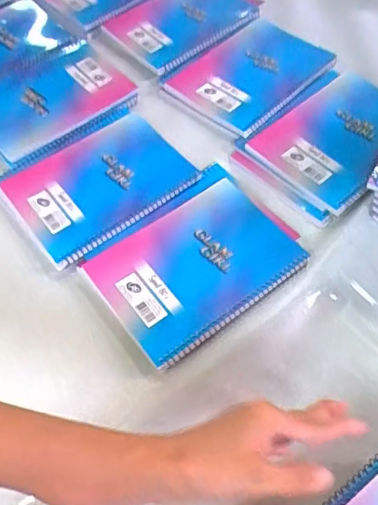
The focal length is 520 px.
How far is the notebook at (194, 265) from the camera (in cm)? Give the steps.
Edges: (119, 322), (264, 211)
Physical size: about 19.8 cm
Apparent size = sqrt((264 - 119)^2 + (322 - 211)^2) = 183 px
Depth = focal length * physical size / apparent size = 520 * 19.8 / 183 = 56.3 cm
